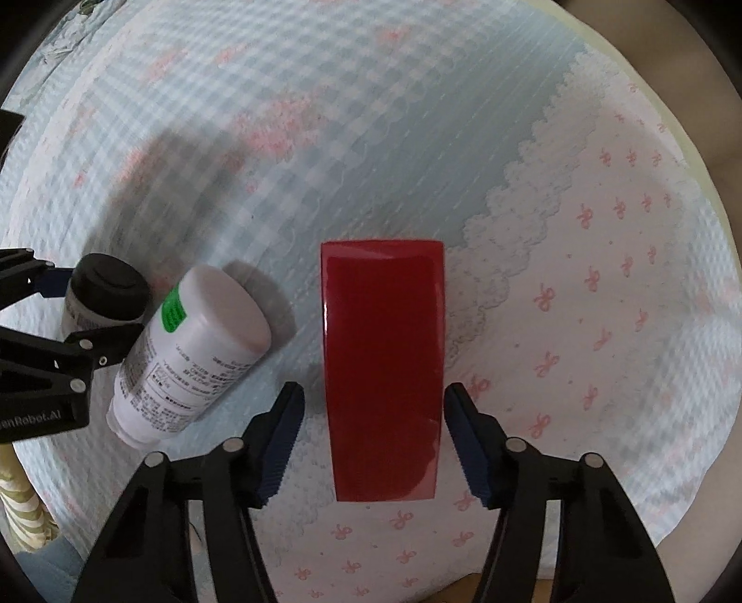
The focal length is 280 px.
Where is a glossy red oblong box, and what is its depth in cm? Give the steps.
Location: (383, 367)
Endpoints: (324, 371), (443, 369)
Size in pixels = √((443 − 324)² + (371 − 369)²) = 119 px
Real size ≈ 4.0 cm
Depth = focal length × real size ÷ size in pixels = 280 × 4.0 ÷ 119 = 9.4 cm
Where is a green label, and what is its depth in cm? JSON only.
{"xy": [174, 311], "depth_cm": 8.8}
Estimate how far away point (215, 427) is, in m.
0.13
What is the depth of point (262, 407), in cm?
12.8
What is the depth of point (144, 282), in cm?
12.0
